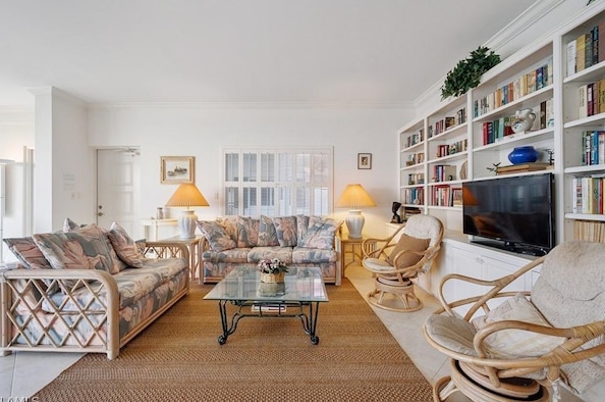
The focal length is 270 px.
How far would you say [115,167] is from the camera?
4614 millimetres

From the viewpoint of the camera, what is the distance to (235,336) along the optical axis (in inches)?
85.3

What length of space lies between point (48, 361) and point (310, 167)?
363 cm

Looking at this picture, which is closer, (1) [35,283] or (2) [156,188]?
(1) [35,283]

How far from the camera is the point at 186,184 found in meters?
4.01

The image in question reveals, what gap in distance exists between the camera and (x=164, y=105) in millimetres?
4359

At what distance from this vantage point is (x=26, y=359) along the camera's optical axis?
1835mm

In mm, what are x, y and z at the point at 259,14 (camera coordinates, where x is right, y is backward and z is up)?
(-364, -2222, 1554)

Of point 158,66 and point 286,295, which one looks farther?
point 158,66

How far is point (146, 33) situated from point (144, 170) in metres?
2.53

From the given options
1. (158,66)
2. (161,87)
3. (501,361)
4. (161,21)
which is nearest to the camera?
(501,361)

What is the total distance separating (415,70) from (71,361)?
14.0ft

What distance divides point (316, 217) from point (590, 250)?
293 cm

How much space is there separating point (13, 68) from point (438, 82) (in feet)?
17.5

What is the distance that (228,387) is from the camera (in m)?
1.61

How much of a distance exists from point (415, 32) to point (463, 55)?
0.85 metres

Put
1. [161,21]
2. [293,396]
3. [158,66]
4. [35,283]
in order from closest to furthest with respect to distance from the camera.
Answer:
[293,396]
[35,283]
[161,21]
[158,66]

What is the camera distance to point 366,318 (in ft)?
8.22

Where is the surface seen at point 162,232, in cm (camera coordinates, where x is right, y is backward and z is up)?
(-233, -441, -51)

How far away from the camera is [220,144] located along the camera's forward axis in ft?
14.5

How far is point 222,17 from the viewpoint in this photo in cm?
226

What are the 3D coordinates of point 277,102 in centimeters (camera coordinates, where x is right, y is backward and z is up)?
(-41, -430, 158)

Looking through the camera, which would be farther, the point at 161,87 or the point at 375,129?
the point at 375,129
